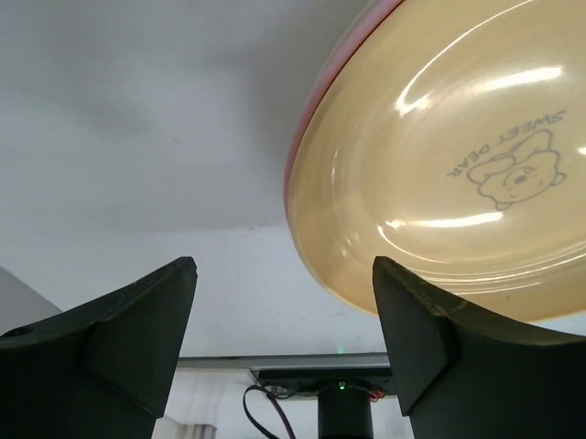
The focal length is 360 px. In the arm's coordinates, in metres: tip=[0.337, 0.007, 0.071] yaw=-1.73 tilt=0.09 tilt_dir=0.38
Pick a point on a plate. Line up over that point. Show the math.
Plate: at (458, 165)
Spot straight below the gripper: (288, 177)
Error right in the picture: about 0.074 m
Error up in the picture: about 0.026 m
Picture right, in the arm's axes = (cos(yaw), sin(yaw)) = (cos(-1.73), sin(-1.73)) = (-0.159, -0.987)
Picture up, in the arm's axes = (-sin(yaw), cos(yaw)) = (0.987, -0.159)
Move = error right * picture right + error up * picture up = 0.074 * (-0.159, -0.987) + 0.026 * (0.987, -0.159) = (0.014, -0.077) m
Goal = tip + move = (0.337, 0.007) + (0.014, -0.077) = (0.351, -0.070) m
Distance to move = sqrt(0.014^2 + (-0.077)^2) = 0.078 m
Lined up already (within 0.02 m)? 0.078 >= 0.02, so no
